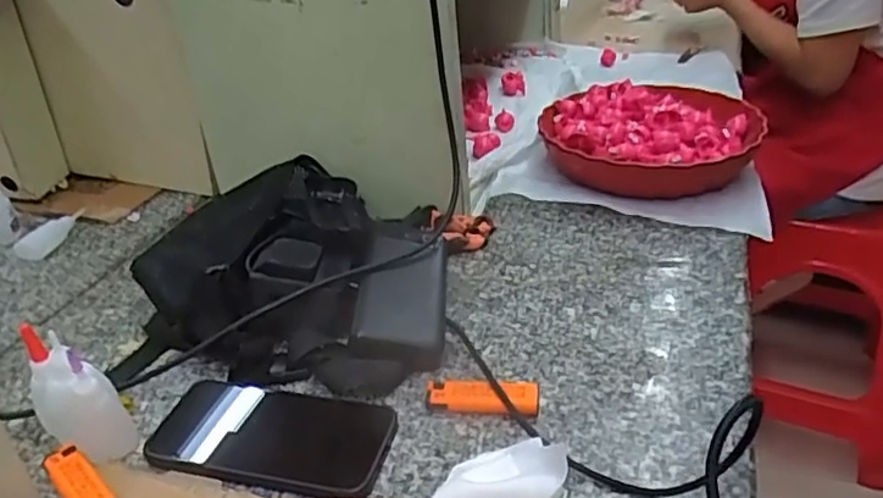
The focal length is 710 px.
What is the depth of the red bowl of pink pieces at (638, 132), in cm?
81.5
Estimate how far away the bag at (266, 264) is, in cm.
63.2
